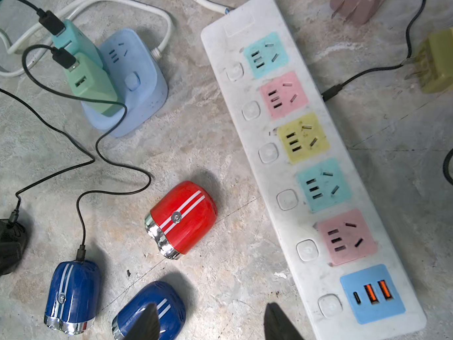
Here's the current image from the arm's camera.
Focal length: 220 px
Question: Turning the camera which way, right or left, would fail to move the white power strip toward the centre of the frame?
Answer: Left

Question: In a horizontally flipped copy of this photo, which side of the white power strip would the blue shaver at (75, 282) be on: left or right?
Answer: Right

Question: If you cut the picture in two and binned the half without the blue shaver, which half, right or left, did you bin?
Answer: Right

